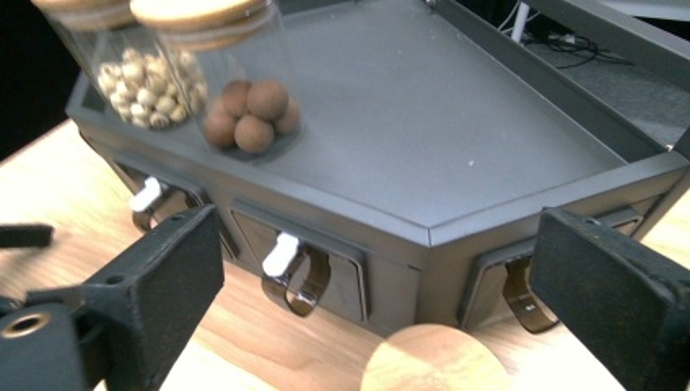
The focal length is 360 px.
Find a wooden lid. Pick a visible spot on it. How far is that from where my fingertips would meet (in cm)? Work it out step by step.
Where the fingertips would meet: at (372, 216), depth ≈ 11.2 cm
Wooden lid: at (432, 360), depth ≈ 16.1 cm
Forward = object depth − fingertip depth = 16.1 − 11.2 = 4.9 cm
Right of the fingertips ≈ 3.1 cm
Down from the fingertips ≈ 6.9 cm
Distance = √(forward² + right² + down²) = √(4.9² + 3.1² + 6.9²) = 9.0 cm
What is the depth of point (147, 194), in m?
0.225
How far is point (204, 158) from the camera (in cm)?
18.7
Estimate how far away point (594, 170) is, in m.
0.180
